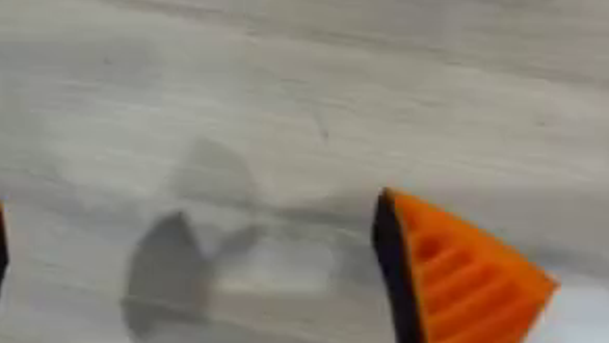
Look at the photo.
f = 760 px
**What's the camera's distance to the spot at (233, 206) in centimeters?**
As far as I can tell, the spot at (233, 206) is 38 centimetres from the camera.

**Estimate the distance from the camera to the spot at (323, 84). Use centimeters.**
From the lens, the spot at (323, 84) is about 39 centimetres away.

**How far is the spot at (595, 77) from where the picture was taken in centimeters?**
The distance from the camera to the spot at (595, 77) is 40 centimetres.

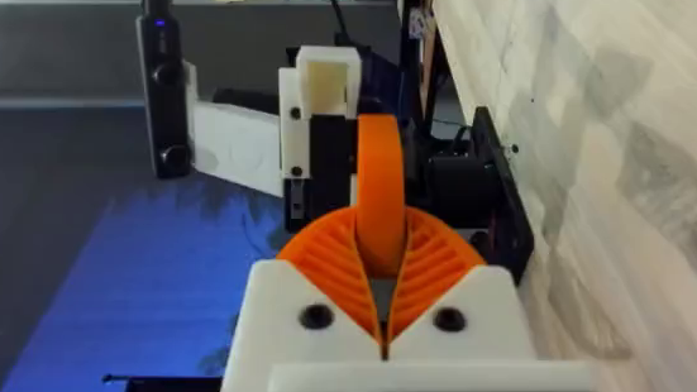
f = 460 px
**What's the camera's distance to the spot at (220, 20) in centimeters?**
As far as I can tell, the spot at (220, 20) is 294 centimetres from the camera.

**Estimate the distance from the camera to the spot at (119, 65). Use centimeters.**
From the lens, the spot at (119, 65) is about 306 centimetres away.

**How far is the spot at (141, 182) from where the picture was taken in centimeters?**
The distance from the camera to the spot at (141, 182) is 276 centimetres.

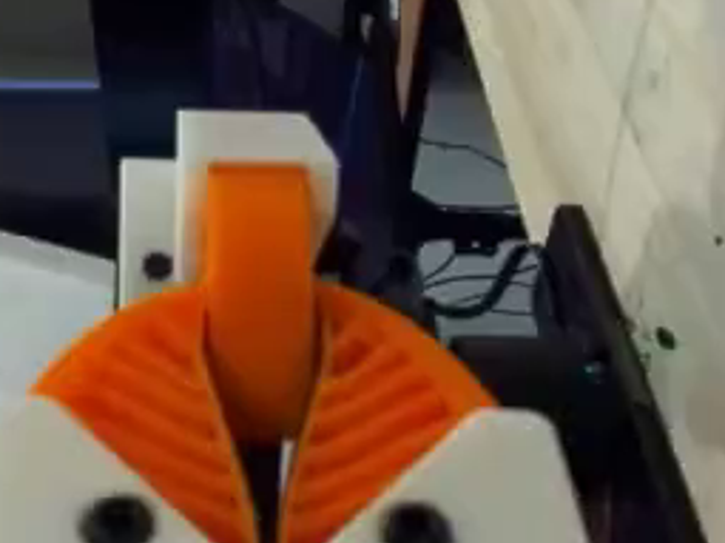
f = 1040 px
**What's the camera's distance to the spot at (635, 262) in centimeters?**
As far as I can tell, the spot at (635, 262) is 43 centimetres from the camera.

**Estimate the distance from the camera to the spot at (439, 240). Use centimeters.**
From the lens, the spot at (439, 240) is about 116 centimetres away.

**How far is the spot at (481, 226) from where the picture was taken in centimeters?**
The distance from the camera to the spot at (481, 226) is 118 centimetres.

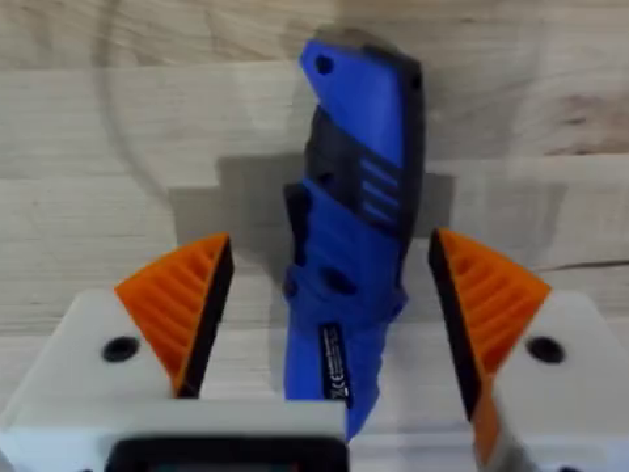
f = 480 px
**What's the camera's distance to the spot at (243, 370) in centimeters?**
As far as I can tell, the spot at (243, 370) is 27 centimetres from the camera.

**Estimate the distance from the camera to the spot at (342, 348). Use centimeters.**
From the lens, the spot at (342, 348) is about 21 centimetres away.

**How far is the spot at (270, 386) from where the picture was taken in centimeters?**
The distance from the camera to the spot at (270, 386) is 28 centimetres.

